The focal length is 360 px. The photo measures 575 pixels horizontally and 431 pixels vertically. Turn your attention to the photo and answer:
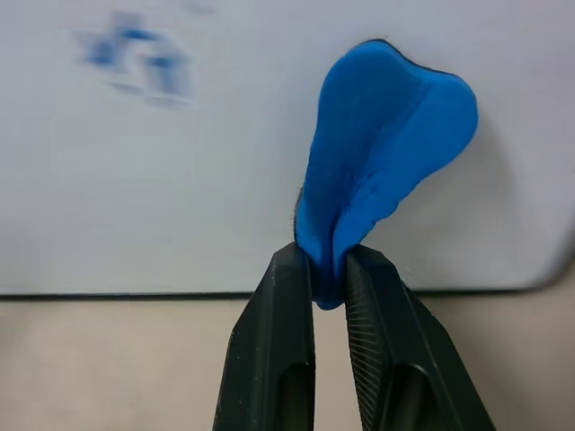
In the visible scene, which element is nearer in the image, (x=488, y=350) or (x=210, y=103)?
(x=210, y=103)

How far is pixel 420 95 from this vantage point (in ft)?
0.267

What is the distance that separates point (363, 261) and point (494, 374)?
0.253ft

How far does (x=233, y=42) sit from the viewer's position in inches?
3.35

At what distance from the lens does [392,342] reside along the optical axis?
0.204 ft

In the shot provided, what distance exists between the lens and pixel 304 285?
0.074 meters

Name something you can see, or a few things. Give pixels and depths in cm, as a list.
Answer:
- eraser [378, 152]: 8.8 cm

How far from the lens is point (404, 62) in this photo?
0.081 metres

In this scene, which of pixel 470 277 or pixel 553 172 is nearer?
pixel 553 172

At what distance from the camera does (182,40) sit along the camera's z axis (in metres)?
0.085

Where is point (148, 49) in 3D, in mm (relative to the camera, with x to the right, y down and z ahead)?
(-33, -41, 87)

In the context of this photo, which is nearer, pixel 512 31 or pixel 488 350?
pixel 512 31

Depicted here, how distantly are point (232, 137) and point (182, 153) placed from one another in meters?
0.017

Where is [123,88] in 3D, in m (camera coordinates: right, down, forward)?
(-0.043, -0.034, 0.094)

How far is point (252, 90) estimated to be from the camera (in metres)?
0.093

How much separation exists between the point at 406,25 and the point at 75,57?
8.2cm

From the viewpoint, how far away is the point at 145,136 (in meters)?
0.103

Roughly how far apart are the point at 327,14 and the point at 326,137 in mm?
28
